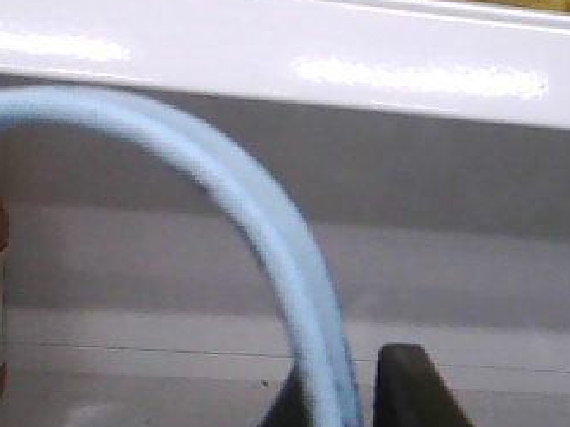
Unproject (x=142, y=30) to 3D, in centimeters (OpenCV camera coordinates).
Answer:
(-3.7, -4.7, 22.5)

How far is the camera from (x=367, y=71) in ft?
0.769

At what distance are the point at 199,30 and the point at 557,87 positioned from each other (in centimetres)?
10.2

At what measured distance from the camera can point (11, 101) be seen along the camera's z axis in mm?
109

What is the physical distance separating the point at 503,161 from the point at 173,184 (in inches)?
9.28

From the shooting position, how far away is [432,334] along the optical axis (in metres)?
0.649

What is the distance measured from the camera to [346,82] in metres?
0.234

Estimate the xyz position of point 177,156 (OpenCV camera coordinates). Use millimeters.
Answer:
(-13, -7, 103)

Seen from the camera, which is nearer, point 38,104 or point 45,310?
point 38,104

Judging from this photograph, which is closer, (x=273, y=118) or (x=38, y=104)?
(x=38, y=104)

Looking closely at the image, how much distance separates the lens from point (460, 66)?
0.779 feet

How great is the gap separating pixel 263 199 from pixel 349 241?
1.713 feet

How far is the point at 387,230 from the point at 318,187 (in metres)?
0.061

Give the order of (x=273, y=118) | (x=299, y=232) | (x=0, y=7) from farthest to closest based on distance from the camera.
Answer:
1. (x=273, y=118)
2. (x=0, y=7)
3. (x=299, y=232)

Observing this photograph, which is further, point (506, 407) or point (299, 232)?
point (506, 407)

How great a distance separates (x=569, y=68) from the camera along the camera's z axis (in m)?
0.241

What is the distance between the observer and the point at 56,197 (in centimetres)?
60.2

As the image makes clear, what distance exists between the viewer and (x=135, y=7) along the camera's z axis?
22.4 cm

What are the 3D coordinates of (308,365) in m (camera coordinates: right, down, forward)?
(0.003, 0.018, 0.102)

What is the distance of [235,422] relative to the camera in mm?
647

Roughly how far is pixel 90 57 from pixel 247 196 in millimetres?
135

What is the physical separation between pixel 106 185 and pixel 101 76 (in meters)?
0.383

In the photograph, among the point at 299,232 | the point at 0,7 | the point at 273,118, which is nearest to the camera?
the point at 299,232
